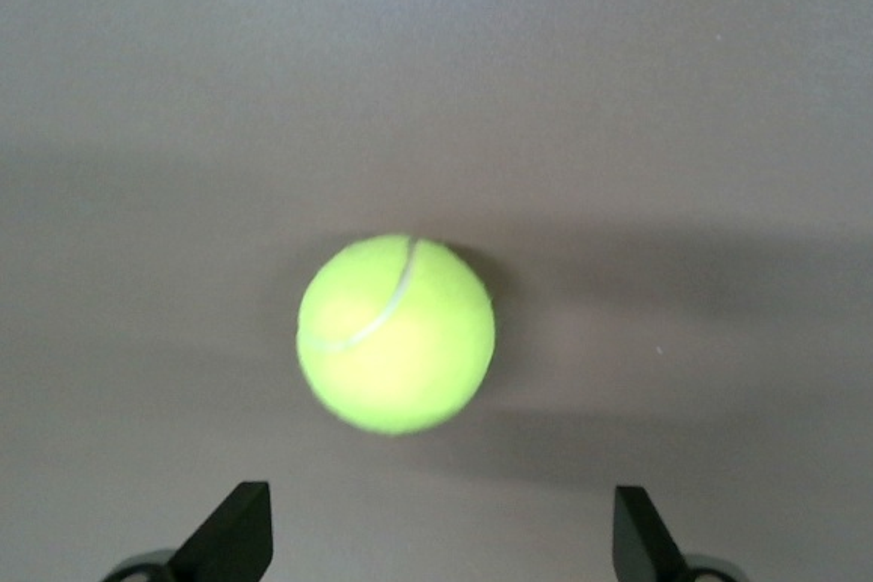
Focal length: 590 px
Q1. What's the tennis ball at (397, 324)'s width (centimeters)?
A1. ~5.6 cm.

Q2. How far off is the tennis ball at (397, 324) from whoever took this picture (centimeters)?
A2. ~14.9 cm.

